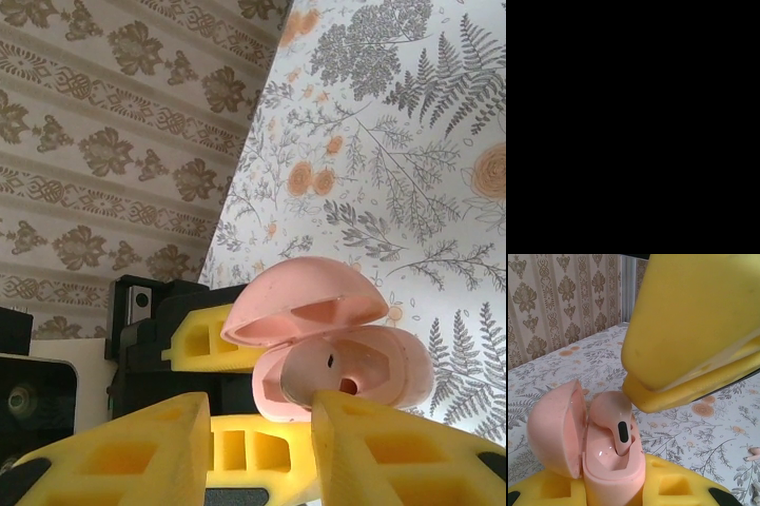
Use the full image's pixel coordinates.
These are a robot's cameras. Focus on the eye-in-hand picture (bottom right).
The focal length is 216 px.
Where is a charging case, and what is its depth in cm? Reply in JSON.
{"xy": [609, 472], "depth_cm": 6.3}
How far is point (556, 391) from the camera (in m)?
0.078
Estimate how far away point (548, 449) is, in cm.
6.0
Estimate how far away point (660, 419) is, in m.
0.391
